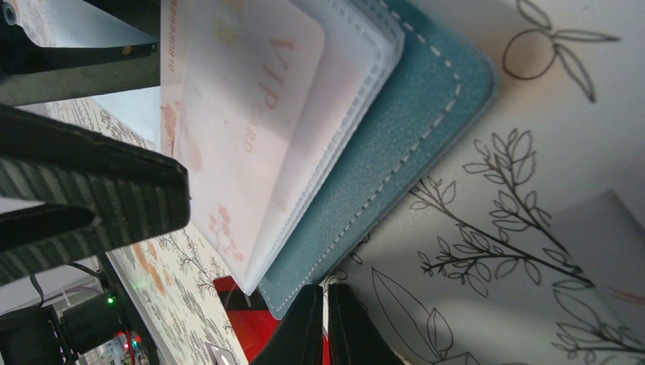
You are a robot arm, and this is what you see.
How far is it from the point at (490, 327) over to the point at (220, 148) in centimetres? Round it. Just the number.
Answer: 8
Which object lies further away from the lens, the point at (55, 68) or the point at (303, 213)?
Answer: point at (55, 68)
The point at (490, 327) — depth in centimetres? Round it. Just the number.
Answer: 6
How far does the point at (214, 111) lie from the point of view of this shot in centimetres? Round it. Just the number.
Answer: 8
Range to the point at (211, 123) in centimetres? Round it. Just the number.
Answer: 9
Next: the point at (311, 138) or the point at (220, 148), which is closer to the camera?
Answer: point at (311, 138)
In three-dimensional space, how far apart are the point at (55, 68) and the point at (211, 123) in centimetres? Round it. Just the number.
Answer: 6
